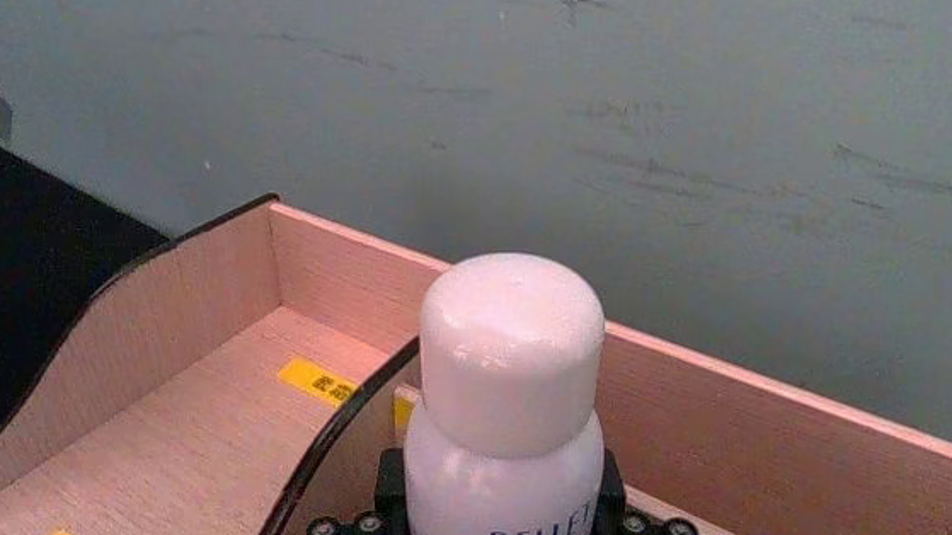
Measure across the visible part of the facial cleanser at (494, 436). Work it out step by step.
True size: about 3.9 cm
Endpoints: (406, 436), (602, 436)
Apparent size = 602 - 406 = 196 px
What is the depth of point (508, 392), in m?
0.111
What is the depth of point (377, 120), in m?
0.350
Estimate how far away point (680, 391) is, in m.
0.216
